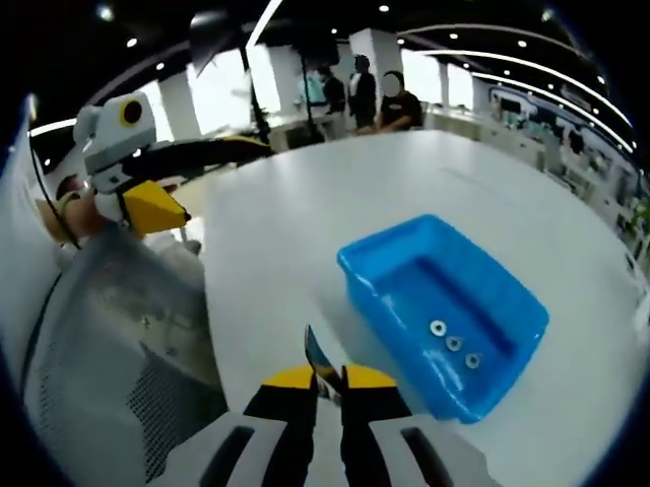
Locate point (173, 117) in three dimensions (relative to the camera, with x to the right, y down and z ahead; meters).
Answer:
(-2.850, -2.658, 2.515)

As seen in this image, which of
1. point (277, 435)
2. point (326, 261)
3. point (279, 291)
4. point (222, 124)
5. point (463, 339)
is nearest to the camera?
point (277, 435)

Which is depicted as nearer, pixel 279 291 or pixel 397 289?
pixel 397 289

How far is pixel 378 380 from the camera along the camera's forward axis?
8.6 centimetres

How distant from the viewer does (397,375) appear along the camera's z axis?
0.15 metres

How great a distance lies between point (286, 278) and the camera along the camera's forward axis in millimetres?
244

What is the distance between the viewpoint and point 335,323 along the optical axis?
0.20 m

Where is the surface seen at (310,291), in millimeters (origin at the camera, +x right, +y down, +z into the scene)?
(-18, 33, 226)

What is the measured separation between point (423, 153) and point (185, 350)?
0.73 meters

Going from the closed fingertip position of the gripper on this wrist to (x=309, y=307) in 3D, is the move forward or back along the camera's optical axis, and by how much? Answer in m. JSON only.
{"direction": "forward", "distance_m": 0.085}

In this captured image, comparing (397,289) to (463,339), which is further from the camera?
(397,289)

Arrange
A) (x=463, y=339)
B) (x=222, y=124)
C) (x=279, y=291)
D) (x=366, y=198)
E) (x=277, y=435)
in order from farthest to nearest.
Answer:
(x=222, y=124) > (x=366, y=198) > (x=279, y=291) > (x=463, y=339) > (x=277, y=435)

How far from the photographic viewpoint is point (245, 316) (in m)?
0.21

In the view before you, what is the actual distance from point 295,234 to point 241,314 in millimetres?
141

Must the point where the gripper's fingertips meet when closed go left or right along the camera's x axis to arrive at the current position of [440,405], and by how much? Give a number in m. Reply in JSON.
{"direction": "right", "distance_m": 0.072}

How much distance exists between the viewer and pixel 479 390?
4.66 inches

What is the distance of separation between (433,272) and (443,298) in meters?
0.04

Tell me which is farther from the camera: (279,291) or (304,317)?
(279,291)

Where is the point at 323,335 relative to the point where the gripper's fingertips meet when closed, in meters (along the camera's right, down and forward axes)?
(-0.007, 0.006, 0.061)

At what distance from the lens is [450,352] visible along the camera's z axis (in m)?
0.15

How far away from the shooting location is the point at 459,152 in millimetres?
583

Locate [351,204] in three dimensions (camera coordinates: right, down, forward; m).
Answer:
(0.042, -0.095, 0.355)

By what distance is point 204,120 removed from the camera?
287.2 centimetres

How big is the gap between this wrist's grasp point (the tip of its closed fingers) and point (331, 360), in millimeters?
47

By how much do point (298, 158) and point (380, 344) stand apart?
60.9 centimetres

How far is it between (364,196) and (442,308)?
0.25 meters

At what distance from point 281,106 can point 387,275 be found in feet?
14.47
